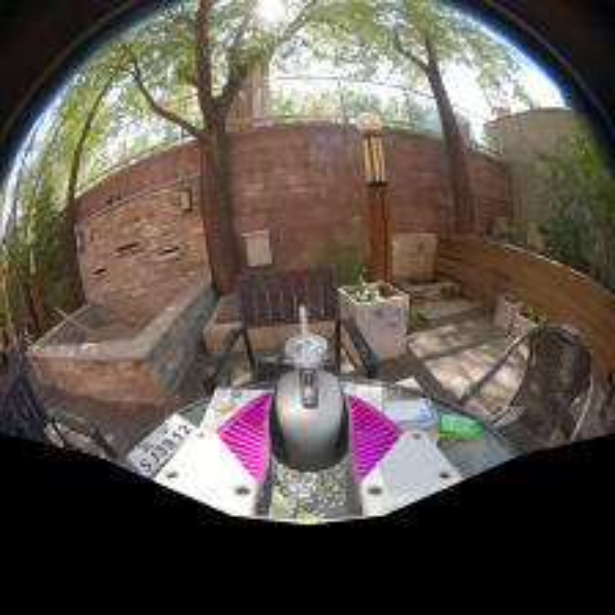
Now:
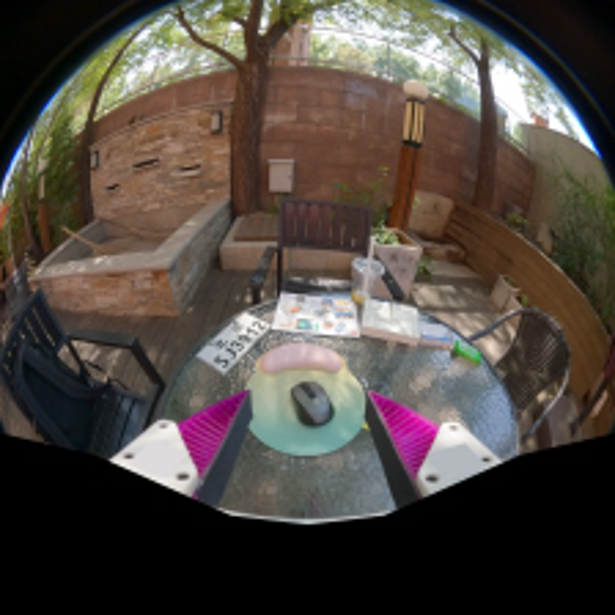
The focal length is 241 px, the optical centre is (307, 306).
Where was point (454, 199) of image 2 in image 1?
[437, 232]
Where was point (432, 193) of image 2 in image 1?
[413, 233]
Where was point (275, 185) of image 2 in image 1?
[255, 259]
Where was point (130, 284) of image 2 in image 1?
[115, 372]
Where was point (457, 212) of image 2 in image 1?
[442, 245]
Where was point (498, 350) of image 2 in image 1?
[514, 376]
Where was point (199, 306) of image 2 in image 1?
[185, 393]
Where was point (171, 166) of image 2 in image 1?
[151, 249]
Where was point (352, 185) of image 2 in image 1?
[331, 245]
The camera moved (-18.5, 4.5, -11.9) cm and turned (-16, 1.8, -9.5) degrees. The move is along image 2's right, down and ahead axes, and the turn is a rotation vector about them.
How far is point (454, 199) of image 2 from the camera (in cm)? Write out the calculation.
Same point in image 1: (437, 232)
Lens distortion: too large to triangulate
Estimated depth ≈ 295.8 cm
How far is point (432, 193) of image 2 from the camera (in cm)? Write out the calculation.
Same point in image 1: (413, 233)
Lens distortion: too large to triangulate
Estimated depth ≈ 301.8 cm
